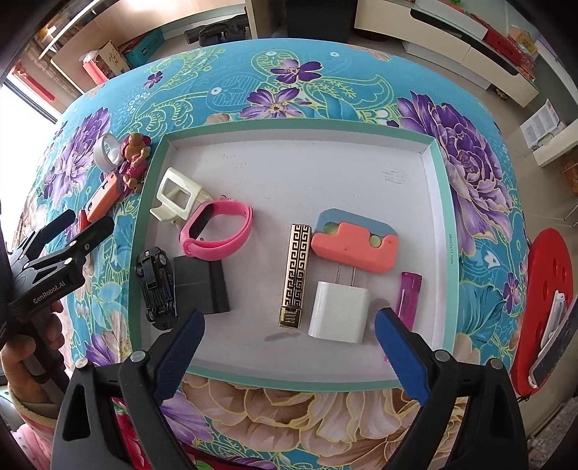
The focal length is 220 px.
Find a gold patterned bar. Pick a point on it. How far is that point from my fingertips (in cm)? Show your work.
Where the fingertips would meet: at (289, 309), depth ~ 12.9 cm
Gold patterned bar: at (296, 275), depth ~ 16.7 cm
Forward = object depth - fingertip depth = 16.7 - 12.9 = 3.8 cm
Right of the fingertips ~ 0.6 cm
Down from the fingertips ~ -1.6 cm
Total distance = sqrt(forward**2 + right**2 + down**2) = sqrt(3.8**2 + 0.6**2 + (-1.6)**2) = 4.2 cm
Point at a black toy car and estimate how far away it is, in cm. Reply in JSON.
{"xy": [155, 286], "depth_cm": 17.1}
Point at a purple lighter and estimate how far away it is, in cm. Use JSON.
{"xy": [408, 293], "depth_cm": 16.8}
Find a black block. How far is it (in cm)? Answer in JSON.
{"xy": [201, 286], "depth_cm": 16.4}
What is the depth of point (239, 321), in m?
0.185
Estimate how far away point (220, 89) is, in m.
0.229
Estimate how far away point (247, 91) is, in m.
0.226
